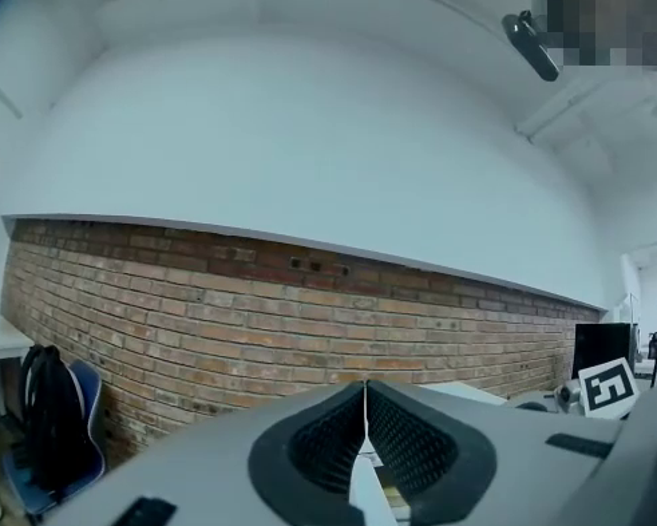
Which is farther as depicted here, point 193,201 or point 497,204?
point 497,204

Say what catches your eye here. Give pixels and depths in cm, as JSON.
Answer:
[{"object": "brick wall", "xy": [265, 308], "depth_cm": 72.9}]

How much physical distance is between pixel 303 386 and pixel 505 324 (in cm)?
111.6

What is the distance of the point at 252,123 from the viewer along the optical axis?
2.493ft

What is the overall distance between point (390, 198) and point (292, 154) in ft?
1.353

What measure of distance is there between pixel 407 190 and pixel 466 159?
0.515 metres

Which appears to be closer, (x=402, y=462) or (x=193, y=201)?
(x=402, y=462)

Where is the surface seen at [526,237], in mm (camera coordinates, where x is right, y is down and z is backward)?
(1154, -189, -863)

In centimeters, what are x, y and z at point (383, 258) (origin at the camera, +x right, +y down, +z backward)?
(20.3, -1.7, -73.3)

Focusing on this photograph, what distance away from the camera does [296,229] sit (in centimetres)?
67.5

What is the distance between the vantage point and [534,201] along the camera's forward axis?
38.12 inches

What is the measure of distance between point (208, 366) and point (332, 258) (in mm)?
627

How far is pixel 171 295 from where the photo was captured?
0.696 meters

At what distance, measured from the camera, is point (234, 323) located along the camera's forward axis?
2.303 feet

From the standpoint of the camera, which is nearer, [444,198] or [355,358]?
[355,358]

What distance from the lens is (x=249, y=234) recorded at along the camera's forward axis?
689 millimetres

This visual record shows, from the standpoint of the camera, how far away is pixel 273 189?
2.298 feet

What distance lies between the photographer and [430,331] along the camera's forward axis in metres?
0.782
